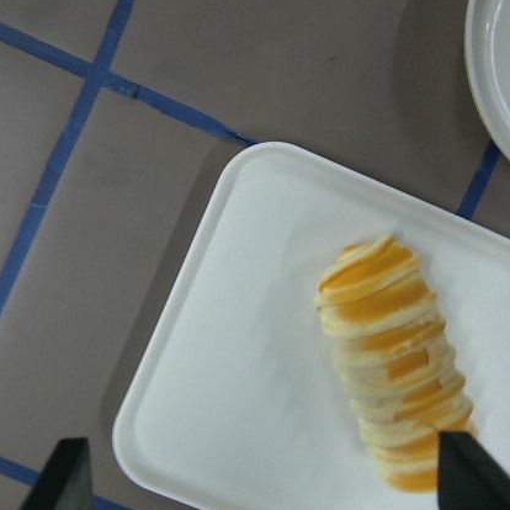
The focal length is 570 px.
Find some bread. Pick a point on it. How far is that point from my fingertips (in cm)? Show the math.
Where the fingertips would meet: pixel (260, 446), depth ≈ 16.0 cm
Bread: pixel (394, 357), depth ≈ 30.9 cm
Forward = object depth − fingertip depth = 30.9 − 16.0 = 14.9 cm
Right of the fingertips ≈ 8.3 cm
Down from the fingertips ≈ 0.6 cm
Total distance = √(forward² + right² + down²) = √(14.9² + 8.3² + 0.6²) = 17.1 cm
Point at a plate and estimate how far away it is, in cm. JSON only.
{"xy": [235, 425], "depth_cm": 35.1}
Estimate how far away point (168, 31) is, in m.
0.335
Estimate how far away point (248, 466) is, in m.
0.353
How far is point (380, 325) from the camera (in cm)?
31.0
